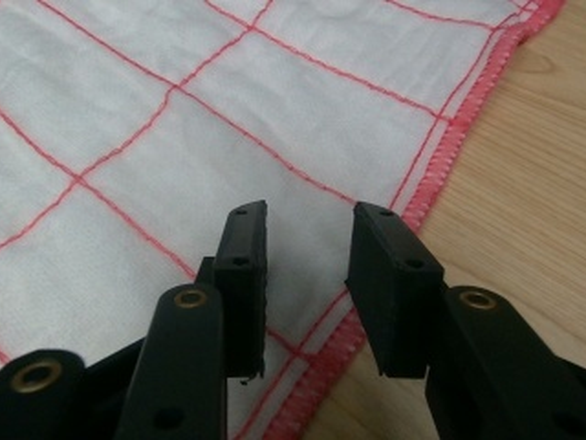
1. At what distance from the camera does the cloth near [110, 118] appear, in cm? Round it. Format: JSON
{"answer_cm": 14}
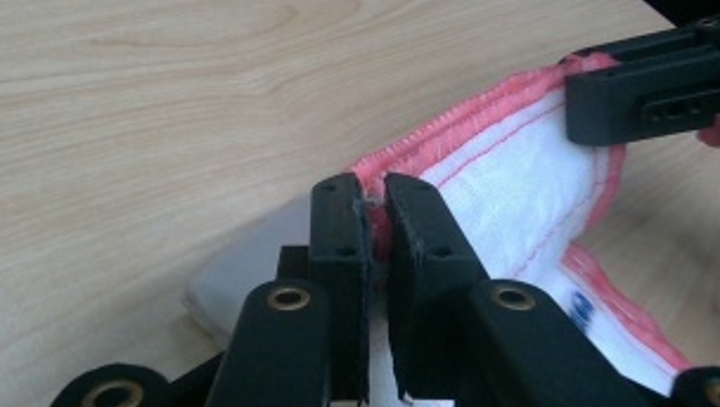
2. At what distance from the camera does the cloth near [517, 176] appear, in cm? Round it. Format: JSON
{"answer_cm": 14}
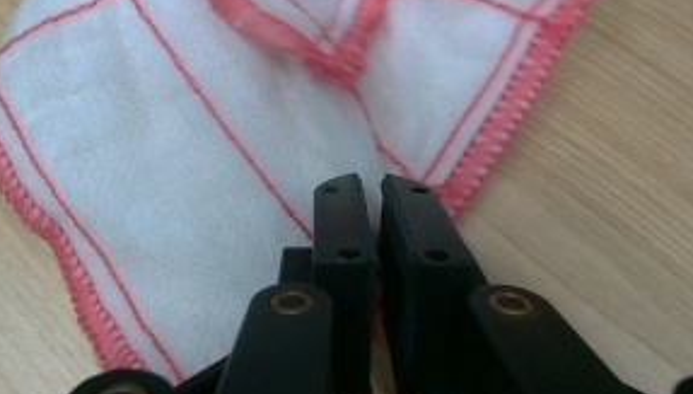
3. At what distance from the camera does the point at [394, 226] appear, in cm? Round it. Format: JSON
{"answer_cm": 9}
